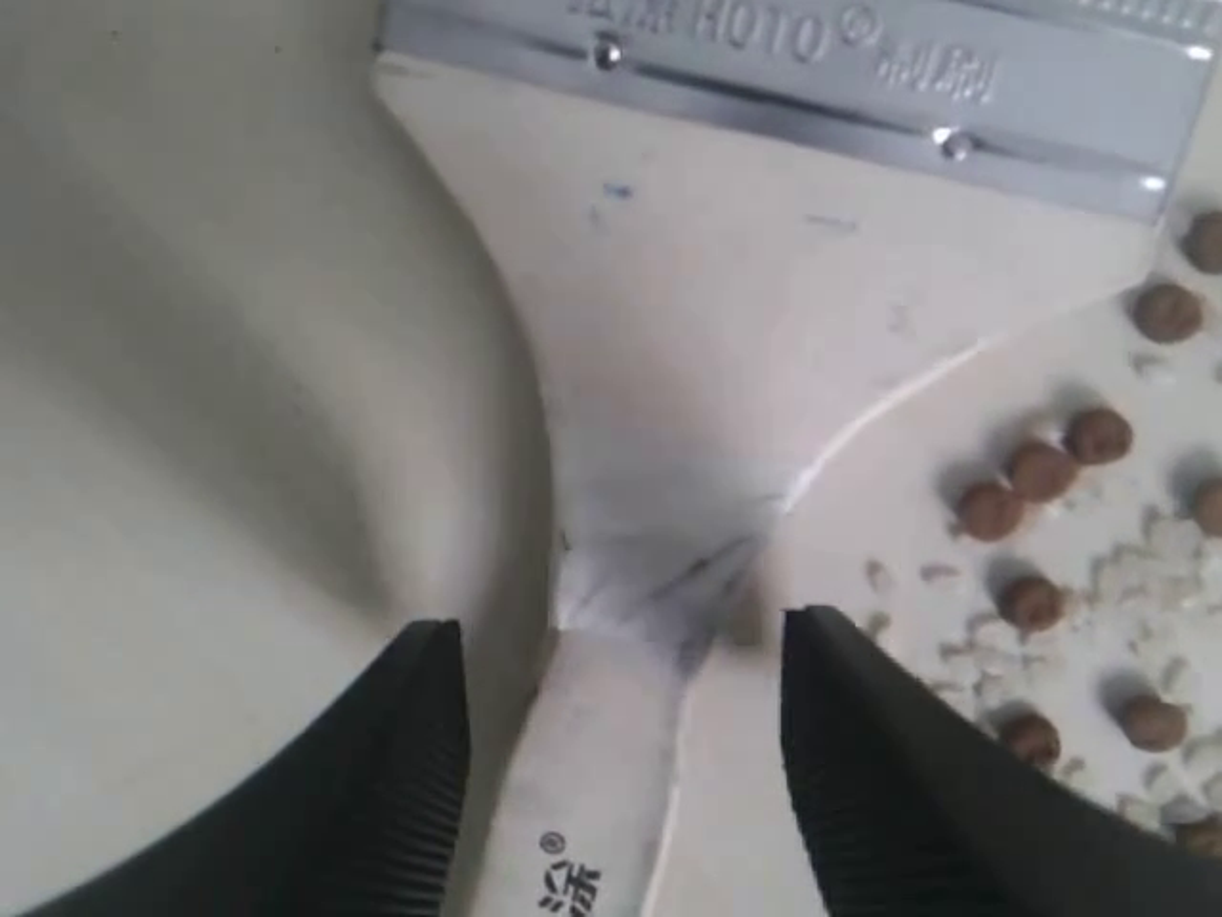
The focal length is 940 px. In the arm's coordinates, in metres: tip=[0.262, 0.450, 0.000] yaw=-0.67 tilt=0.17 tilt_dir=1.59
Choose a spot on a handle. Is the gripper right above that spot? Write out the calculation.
Handle: pixel (631, 480)
Going straight down, the gripper lands at: (621, 677)
Error right in the image: about 0.001 m
Error up in the image: about 0.026 m
Image right, in the arm's axes = (cos(yaw), sin(yaw)) = (cos(-0.67), sin(-0.67)) = (0.784, -0.621)
Image up, in the arm's axes = (-sin(yaw), cos(yaw)) = (0.621, 0.784)
Move = error right * image right + error up * image up = 0.001 * (0.784, -0.621) + 0.026 * (0.621, 0.784) = (0.017, 0.020) m
Target = tip + move = (0.262, 0.450) + (0.017, 0.020) = (0.279, 0.470) m
Length of the move = sqrt(0.017^2 + 0.020^2) = 0.026 m
Lined up (within 0.02 m)? 0.026 >= 0.02, so no
